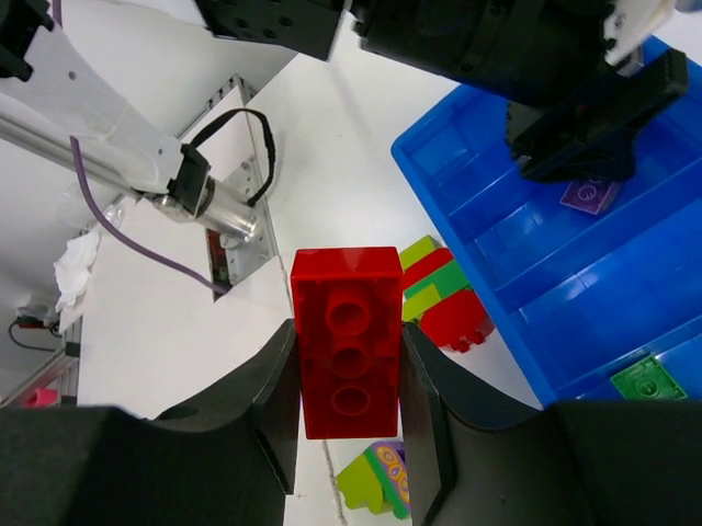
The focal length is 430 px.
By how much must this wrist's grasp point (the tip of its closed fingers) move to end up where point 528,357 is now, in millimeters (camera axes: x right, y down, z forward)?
(112, 36, 129)

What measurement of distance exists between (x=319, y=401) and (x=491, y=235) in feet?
1.01

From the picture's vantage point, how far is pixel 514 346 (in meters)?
0.28

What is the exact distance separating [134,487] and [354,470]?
38.1 cm

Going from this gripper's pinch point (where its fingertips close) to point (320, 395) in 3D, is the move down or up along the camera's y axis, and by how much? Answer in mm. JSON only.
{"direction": "down", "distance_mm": 20}

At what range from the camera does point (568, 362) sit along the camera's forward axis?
0.34 m

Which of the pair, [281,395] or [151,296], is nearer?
[281,395]

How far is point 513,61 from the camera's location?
215mm

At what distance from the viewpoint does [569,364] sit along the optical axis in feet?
1.09

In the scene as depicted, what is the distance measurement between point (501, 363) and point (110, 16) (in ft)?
2.58

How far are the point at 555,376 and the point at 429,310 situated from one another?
118mm

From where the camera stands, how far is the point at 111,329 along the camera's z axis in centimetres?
77.4

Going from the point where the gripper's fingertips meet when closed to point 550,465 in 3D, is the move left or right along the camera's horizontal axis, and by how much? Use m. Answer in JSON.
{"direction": "right", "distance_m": 0.022}

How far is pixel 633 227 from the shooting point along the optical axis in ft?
1.05

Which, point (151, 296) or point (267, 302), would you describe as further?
point (151, 296)

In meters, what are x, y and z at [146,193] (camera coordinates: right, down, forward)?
(-0.254, -0.090, 0.512)

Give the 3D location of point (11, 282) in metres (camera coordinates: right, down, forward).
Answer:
(-0.907, 0.036, 1.114)

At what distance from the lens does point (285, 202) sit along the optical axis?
0.61m

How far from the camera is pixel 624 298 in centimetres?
32.6

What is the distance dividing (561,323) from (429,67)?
231mm

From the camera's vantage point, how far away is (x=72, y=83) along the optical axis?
35.5cm

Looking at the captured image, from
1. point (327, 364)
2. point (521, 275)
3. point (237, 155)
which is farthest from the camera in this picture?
point (237, 155)

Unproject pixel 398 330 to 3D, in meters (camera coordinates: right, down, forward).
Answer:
(0.012, 0.019, 0.131)

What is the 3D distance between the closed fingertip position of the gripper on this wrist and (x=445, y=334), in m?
0.24

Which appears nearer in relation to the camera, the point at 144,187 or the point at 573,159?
the point at 573,159

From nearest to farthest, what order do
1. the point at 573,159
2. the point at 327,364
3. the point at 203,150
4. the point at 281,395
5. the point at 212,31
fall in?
the point at 281,395 → the point at 327,364 → the point at 212,31 → the point at 573,159 → the point at 203,150

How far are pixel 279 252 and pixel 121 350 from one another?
0.37 m
